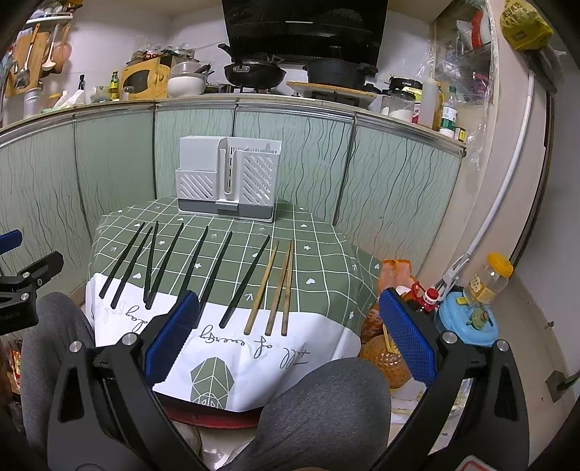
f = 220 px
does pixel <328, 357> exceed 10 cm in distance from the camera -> Yes.
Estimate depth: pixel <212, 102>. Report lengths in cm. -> It's roughly 75.6 cm from the lens.
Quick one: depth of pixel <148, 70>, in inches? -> Estimated at 33.8 in.
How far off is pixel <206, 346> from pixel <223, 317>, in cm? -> Roughly 5.3 cm.
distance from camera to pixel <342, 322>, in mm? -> 340 mm or so.
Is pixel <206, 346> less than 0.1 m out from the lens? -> No.
